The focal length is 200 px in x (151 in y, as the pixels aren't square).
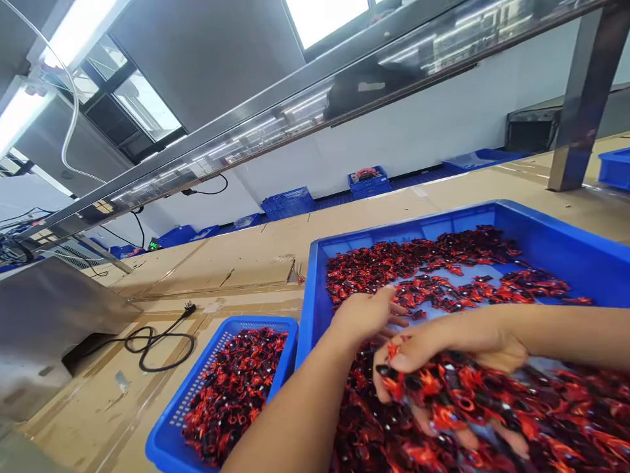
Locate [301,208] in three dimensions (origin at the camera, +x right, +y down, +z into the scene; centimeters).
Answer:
(-20.7, -51.3, 283.4)

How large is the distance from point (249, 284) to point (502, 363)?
60.6 cm

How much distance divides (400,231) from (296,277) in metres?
0.34

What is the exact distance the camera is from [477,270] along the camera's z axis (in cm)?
48.2

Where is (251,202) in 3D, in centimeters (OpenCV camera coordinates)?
(-109.4, -75.3, 332.9)

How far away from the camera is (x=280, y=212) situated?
298.7 cm

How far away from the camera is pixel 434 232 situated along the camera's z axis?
54.9cm

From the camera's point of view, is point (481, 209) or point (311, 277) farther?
point (481, 209)

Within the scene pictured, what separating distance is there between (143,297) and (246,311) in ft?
2.20

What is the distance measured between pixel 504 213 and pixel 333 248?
1.199 ft

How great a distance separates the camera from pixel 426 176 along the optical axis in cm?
319.9

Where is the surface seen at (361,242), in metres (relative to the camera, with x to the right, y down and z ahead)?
(0.119, 0.024, 0.582)

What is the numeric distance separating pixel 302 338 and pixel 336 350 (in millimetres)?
116

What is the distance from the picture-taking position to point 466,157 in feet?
10.15

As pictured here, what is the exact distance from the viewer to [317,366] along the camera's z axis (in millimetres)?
220

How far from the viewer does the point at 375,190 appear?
8.295ft

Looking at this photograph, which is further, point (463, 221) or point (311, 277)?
point (463, 221)

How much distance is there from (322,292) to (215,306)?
0.41m

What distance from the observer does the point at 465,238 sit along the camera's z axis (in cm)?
53.8

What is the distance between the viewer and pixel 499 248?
50.5cm
